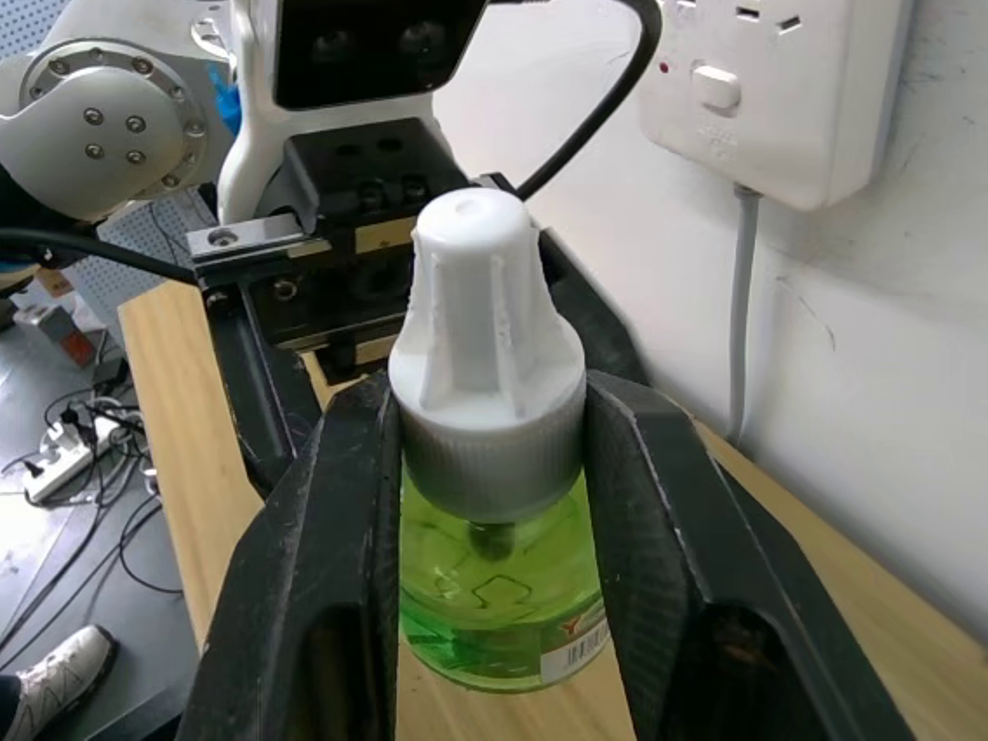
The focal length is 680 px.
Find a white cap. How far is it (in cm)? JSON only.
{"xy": [484, 326], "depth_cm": 8.0}
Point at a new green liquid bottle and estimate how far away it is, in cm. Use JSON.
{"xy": [487, 574], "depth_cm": 10.1}
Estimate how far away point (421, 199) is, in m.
0.15
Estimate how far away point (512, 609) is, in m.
0.10
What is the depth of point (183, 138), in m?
0.22
